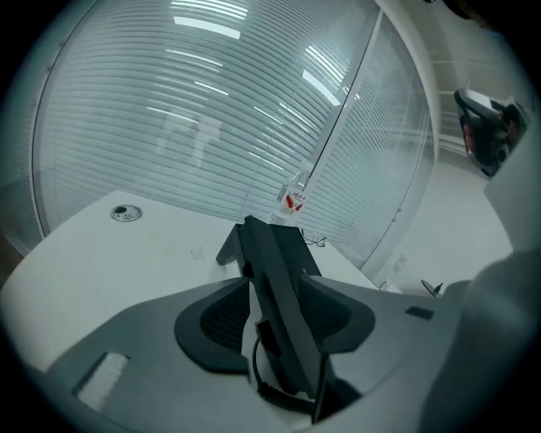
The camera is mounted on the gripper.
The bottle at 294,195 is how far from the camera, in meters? Looks like 0.279 meters.
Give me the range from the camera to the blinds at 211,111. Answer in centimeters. Estimated at 24.1 centimeters.
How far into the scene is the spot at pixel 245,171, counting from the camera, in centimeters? Around 34.3 centimeters.
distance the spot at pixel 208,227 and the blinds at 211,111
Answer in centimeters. Estimated: 29.0 centimeters.
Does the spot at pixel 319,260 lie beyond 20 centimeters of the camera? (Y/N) Y
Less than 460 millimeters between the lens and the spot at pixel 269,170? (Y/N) Y
